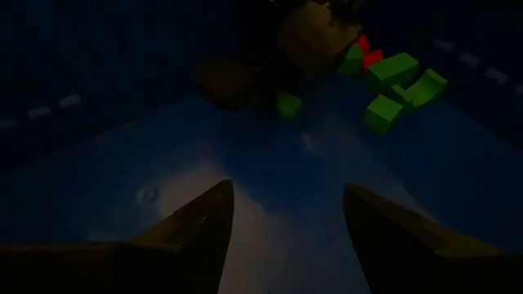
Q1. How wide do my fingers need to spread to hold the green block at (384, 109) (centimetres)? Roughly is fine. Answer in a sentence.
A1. That'd be about 3 cm.

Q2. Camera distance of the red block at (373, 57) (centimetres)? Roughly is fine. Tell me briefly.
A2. About 37 cm from the camera.

